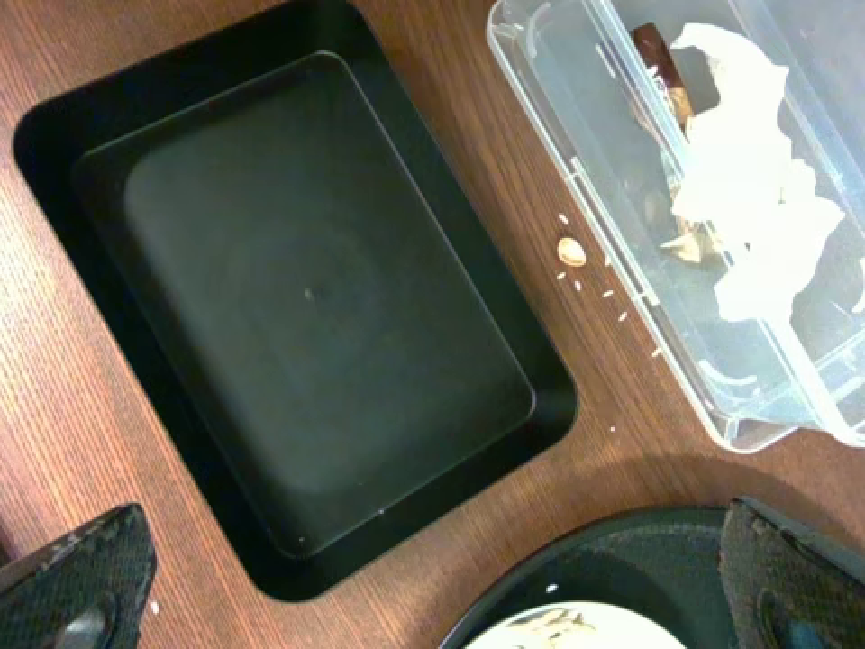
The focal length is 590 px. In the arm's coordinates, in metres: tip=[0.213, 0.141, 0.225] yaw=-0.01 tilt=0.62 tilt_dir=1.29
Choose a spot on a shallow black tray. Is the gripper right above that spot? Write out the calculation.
Shallow black tray: at (345, 361)
Going straight down, the gripper lands at: (361, 441)
Error right in the image ≈ -0.010 m
Error up in the image ≈ 0.044 m
Image right, in the arm's axes = (cos(yaw), sin(yaw)) = (cos(-0.01), sin(-0.01)) = (1.000, -0.010)
Image up, in the arm's axes = (-sin(yaw), cos(yaw)) = (0.010, 1.000)
Move = error right × image right + error up × image up = -0.010 × (1.000, -0.010) + 0.044 × (0.010, 1.000) = (-0.010, 0.044) m
Target = tip + move = (0.213, 0.141) + (-0.010, 0.044) = (0.203, 0.185) m
Distance to move = √((-0.010)² + 0.044²) = 0.045 m
Lined up (within 0.02 m)? 0.045 ≥ 0.02, so no
